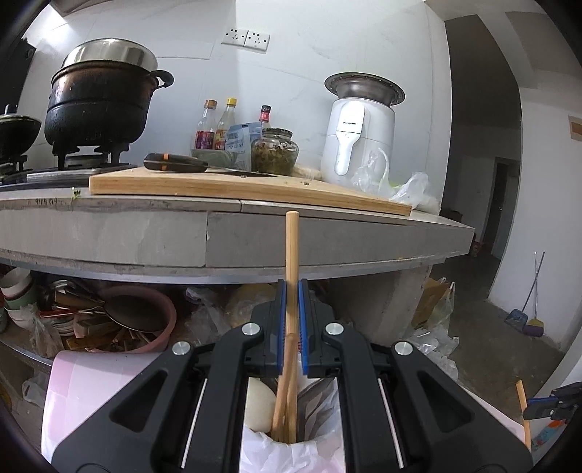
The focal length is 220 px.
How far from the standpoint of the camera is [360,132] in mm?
545

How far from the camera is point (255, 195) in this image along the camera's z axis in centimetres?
22.4

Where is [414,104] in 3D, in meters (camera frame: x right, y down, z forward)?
(0.659, -0.685, 0.938)

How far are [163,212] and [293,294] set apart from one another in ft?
0.474

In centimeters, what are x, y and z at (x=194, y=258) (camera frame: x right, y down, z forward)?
(-9.7, 2.7, 20.5)

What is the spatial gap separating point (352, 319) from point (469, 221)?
14.910ft

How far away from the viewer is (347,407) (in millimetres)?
46

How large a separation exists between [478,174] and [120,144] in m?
5.075

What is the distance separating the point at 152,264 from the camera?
189mm

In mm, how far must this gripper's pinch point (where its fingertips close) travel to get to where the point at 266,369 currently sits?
67

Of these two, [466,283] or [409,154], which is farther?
[466,283]

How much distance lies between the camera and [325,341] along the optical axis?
76 millimetres

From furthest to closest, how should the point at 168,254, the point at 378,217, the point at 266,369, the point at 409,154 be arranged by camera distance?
the point at 409,154 > the point at 378,217 > the point at 168,254 > the point at 266,369

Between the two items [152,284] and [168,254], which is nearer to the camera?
[168,254]

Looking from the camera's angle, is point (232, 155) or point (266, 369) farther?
point (232, 155)

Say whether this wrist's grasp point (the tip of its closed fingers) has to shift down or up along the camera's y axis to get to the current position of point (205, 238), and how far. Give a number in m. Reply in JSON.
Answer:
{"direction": "up", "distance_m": 0.028}

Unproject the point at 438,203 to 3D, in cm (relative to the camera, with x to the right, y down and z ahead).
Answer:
(40.9, -7.9, 52.9)

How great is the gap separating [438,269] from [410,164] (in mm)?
2213

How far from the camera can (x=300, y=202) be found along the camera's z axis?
246 millimetres

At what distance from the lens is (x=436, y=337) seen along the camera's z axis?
1026mm

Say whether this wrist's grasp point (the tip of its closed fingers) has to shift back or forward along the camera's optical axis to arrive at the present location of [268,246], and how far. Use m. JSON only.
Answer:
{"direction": "forward", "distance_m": 0.101}

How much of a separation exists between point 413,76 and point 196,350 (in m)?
1.408

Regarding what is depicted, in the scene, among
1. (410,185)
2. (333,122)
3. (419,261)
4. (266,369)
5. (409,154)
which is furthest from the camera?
(409,154)

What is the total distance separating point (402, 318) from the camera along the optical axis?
1.615ft

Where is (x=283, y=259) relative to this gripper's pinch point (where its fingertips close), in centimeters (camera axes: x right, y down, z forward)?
(-0.9, -0.5, 11.2)

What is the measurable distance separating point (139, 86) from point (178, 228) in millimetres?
359

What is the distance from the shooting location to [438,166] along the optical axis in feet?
3.753
